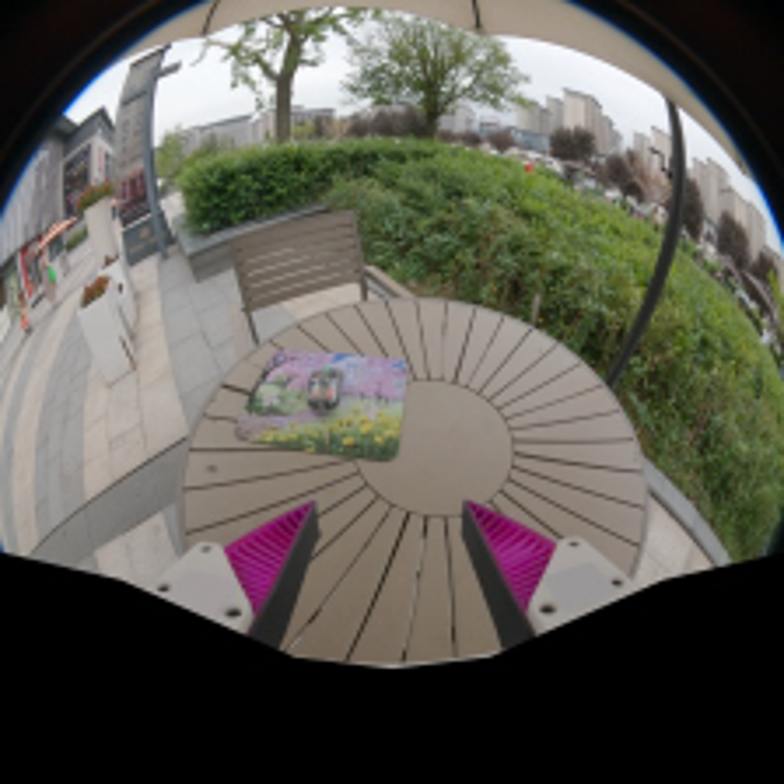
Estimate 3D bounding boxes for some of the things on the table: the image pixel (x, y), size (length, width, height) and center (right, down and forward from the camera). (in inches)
colorful floral placemat: [316, 404], [10.6, 8.4, 1.3], [-4.5, 0.0, 19.9] in

